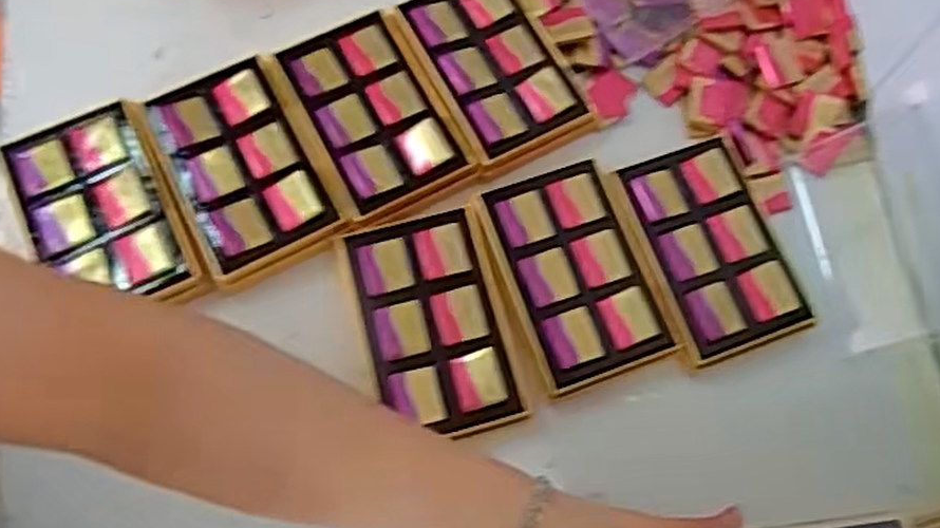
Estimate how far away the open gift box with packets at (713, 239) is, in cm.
62.1
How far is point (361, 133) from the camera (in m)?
0.628
